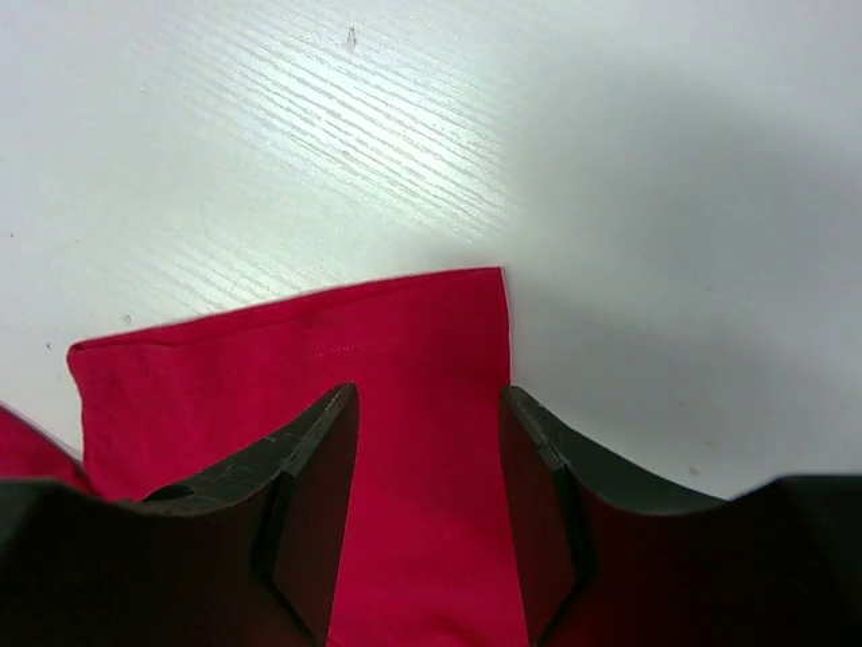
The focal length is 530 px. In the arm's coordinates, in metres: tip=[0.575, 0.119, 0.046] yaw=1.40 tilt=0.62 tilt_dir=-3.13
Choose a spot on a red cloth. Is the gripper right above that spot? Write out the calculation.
Red cloth: at (178, 396)
Where the gripper would land: (440, 360)
Gap right in the image ≈ -0.100 m
Gap up in the image ≈ -0.019 m
Image right, in the arm's axes = (cos(yaw), sin(yaw)) = (cos(1.40), sin(1.40)) = (0.170, 0.985)
Image up, in the arm's axes = (-sin(yaw), cos(yaw)) = (-0.985, 0.170)
Move = gap right · image right + gap up · image up = -0.100 · (0.170, 0.985) + (-0.019) · (-0.985, 0.170) = (0.002, -0.102) m
Target = tip + move = (0.575, 0.119) + (0.002, -0.102) = (0.577, 0.017) m
Distance to move = √(0.002² + (-0.102)²) = 0.102 m
Lined up (within 0.02 m)? 0.102 ≥ 0.02, so no
